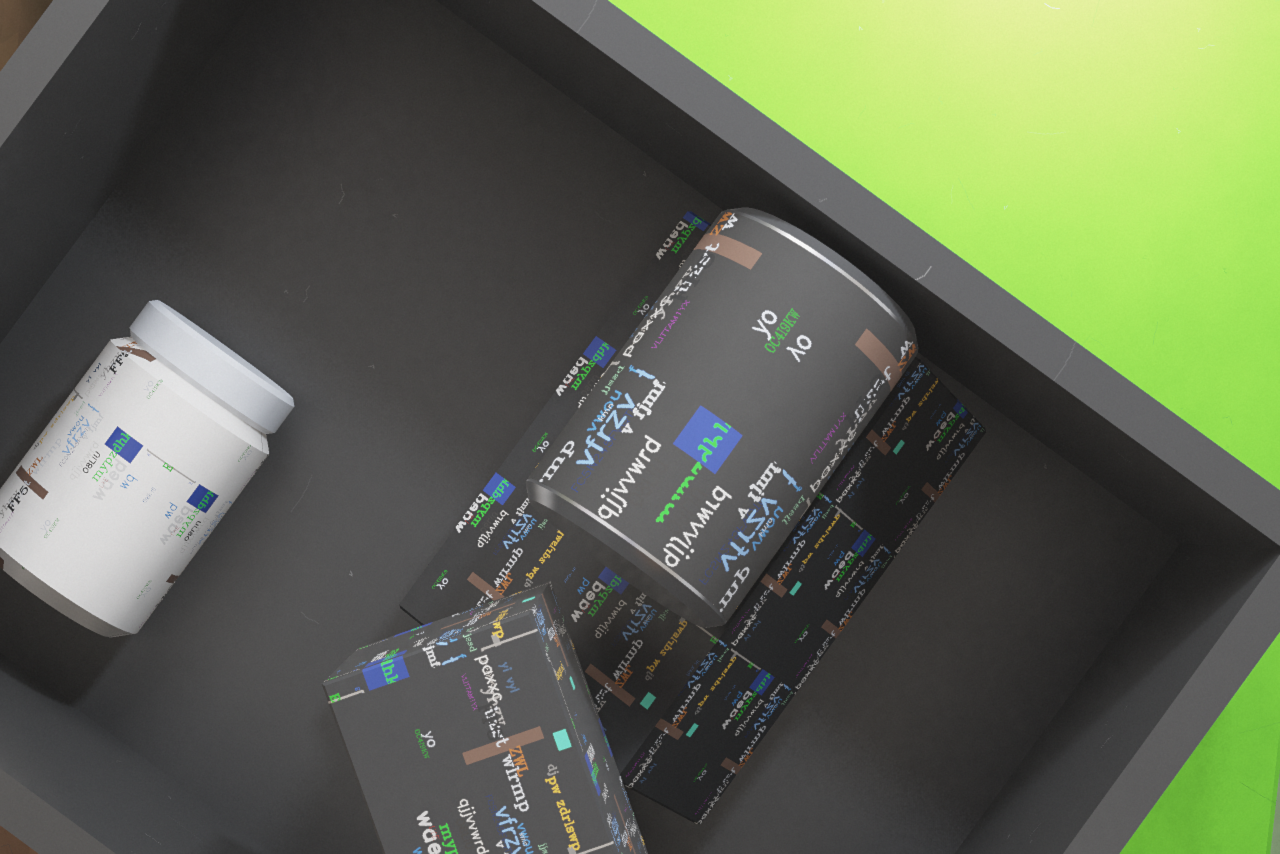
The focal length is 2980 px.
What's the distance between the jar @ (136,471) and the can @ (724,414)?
The segment joining the jar @ (136,471) and the can @ (724,414) has a length of 8.6 in.
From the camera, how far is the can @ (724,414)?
Measured from the camera, the can @ (724,414) is 34.2 in away.
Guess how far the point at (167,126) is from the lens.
The point at (167,126) has a depth from the camera of 41.0 in.
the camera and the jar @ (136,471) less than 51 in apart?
Yes.
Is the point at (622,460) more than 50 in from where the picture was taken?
No.
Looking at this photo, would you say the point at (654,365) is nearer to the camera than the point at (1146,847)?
Yes.
